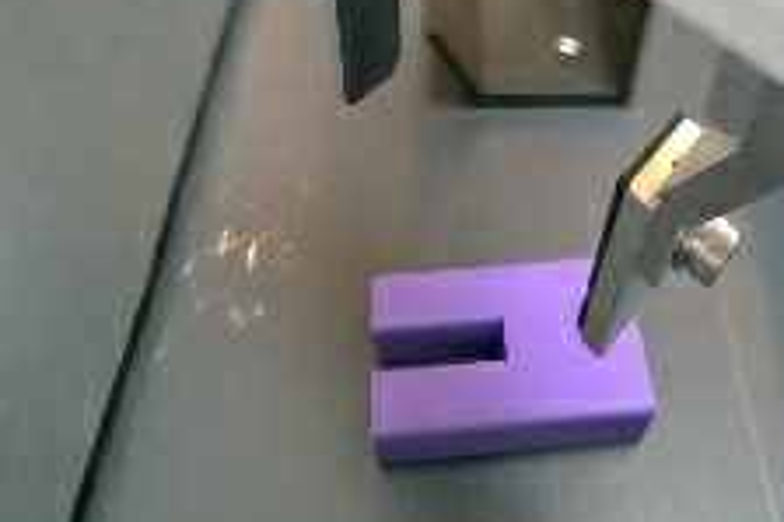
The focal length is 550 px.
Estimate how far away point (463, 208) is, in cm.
26.0
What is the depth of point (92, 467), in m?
0.21
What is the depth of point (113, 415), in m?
0.22
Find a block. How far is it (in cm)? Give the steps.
Pixel: (435, 338)
Edge pixels: (384, 370), (642, 347)
Span in the image = sqrt((642 - 384)**2 + (370 - 347)**2) = 259 px
Physical span ~ 10.0 cm
Depth = focal length * physical span / span in the image = 550 * 10.0 / 259 = 21.2 cm
